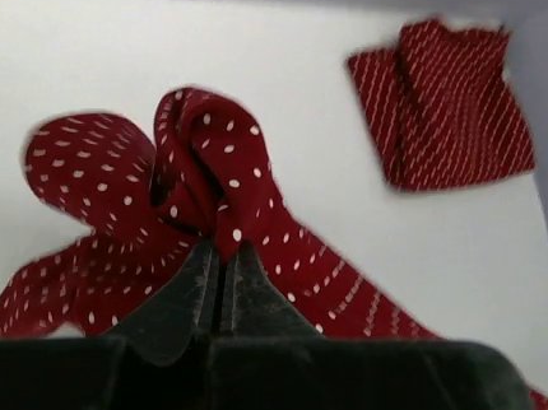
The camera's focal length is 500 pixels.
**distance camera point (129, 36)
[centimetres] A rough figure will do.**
47 cm.

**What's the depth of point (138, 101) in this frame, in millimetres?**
465 mm.

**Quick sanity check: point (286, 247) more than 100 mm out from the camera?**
Yes.

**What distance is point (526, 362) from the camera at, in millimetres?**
662 mm.

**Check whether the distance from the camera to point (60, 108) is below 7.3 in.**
No.

